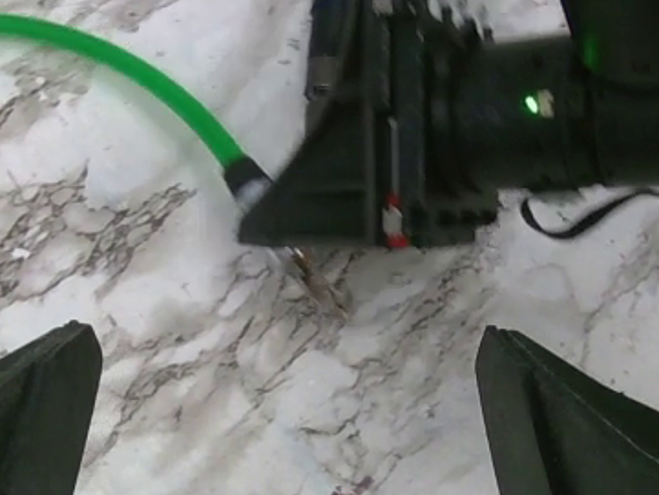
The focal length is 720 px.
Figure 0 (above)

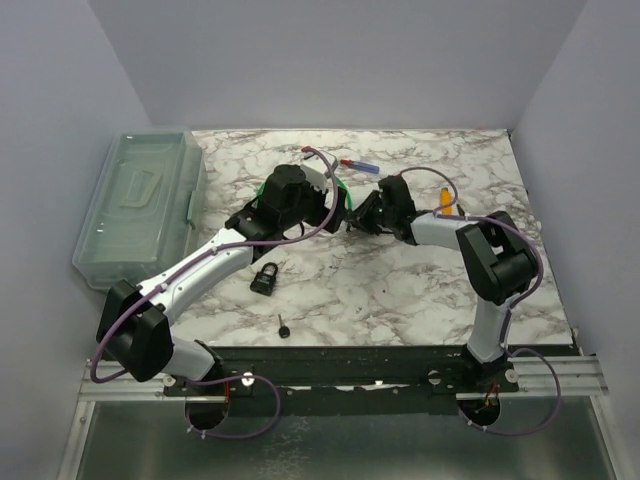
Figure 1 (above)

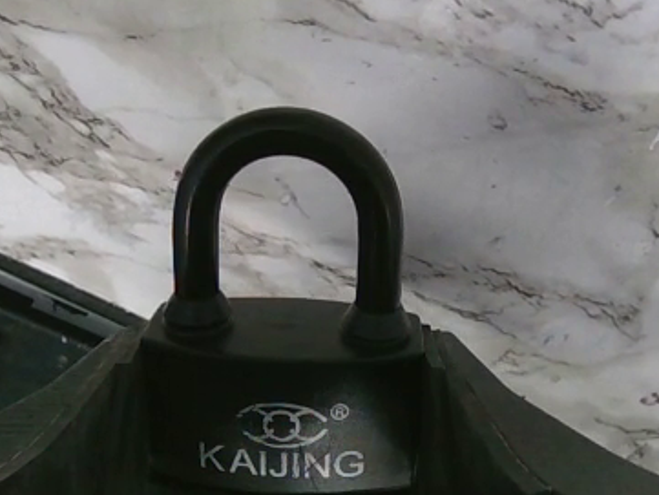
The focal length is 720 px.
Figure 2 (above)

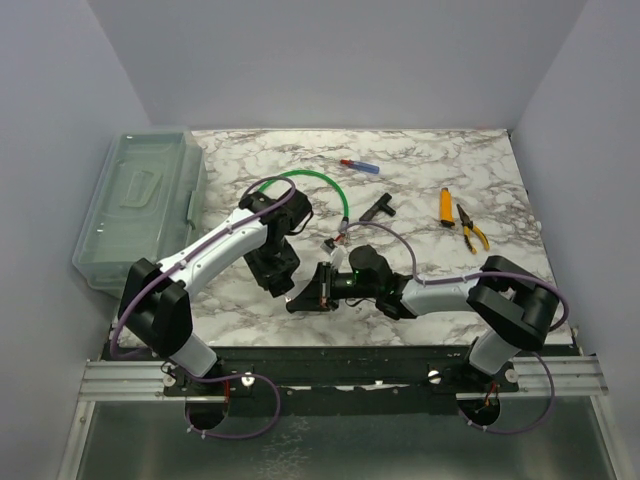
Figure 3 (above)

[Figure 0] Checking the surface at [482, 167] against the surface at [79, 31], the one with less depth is the surface at [482, 167].
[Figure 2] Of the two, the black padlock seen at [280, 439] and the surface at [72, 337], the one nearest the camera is the black padlock seen at [280, 439].
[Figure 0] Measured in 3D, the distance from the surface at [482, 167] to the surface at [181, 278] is 171 mm.
